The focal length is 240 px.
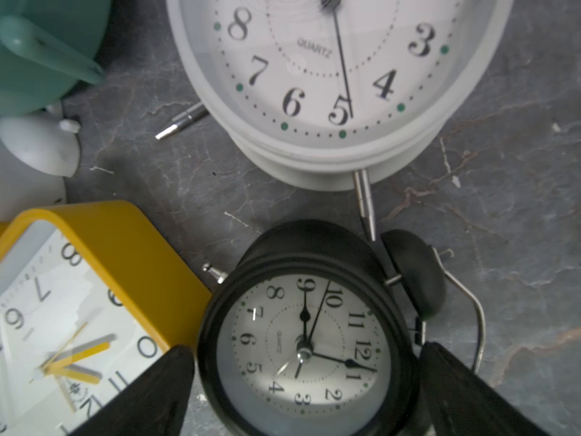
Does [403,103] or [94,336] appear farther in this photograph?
[94,336]

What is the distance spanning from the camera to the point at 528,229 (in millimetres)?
111

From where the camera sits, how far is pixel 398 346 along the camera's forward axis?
82 mm

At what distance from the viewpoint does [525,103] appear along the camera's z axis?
106 mm

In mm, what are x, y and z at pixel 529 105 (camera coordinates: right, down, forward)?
(112, -49, 106)

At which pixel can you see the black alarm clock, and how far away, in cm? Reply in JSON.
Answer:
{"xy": [304, 339], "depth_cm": 9.4}

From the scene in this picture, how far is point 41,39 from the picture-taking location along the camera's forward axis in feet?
0.312

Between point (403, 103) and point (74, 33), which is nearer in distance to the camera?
point (403, 103)

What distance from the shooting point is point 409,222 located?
12.1cm

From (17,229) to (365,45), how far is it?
0.157m

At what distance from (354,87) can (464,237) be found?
0.090 m

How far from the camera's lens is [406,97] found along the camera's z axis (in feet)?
0.254

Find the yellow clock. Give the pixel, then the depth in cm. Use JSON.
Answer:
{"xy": [59, 321], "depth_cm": 13.0}

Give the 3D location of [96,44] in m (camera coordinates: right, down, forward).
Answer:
(-0.089, -0.075, 0.118)

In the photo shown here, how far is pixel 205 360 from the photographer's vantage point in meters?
0.095

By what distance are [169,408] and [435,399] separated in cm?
9.2

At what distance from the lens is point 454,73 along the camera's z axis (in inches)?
2.78

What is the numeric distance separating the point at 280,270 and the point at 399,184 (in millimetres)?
75

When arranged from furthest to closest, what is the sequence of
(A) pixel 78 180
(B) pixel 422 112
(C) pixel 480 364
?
1. (A) pixel 78 180
2. (C) pixel 480 364
3. (B) pixel 422 112
